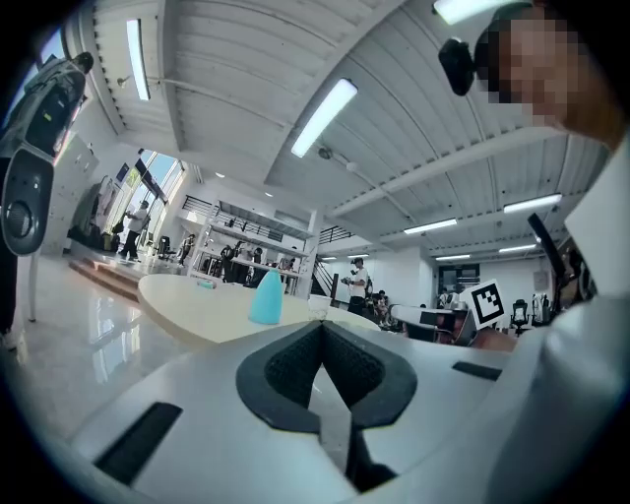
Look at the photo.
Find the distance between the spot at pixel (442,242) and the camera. Approximately 4.16 m.
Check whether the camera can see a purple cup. No.
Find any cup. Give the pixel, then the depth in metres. (319,305), 0.45 m
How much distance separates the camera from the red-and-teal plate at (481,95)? I can't answer that: there isn't a red-and-teal plate in the photo.
